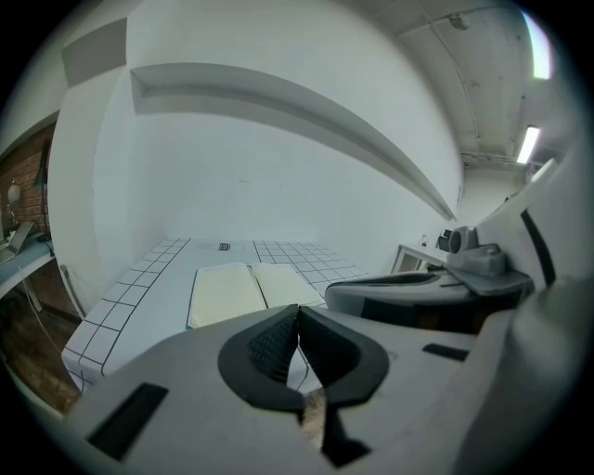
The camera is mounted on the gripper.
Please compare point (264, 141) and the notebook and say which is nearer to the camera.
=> Measured from the camera, the closer of point (264, 141) and the notebook is the notebook.
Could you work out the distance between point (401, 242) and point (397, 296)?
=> Straight-line distance, point (401, 242) to point (397, 296): 1.704 metres.
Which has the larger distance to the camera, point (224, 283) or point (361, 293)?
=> Comparing how far point (224, 283) and point (361, 293) are from the camera, the farther is point (224, 283).
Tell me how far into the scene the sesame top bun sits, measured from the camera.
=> I'd need a view that shows the sesame top bun, and this one doesn't.
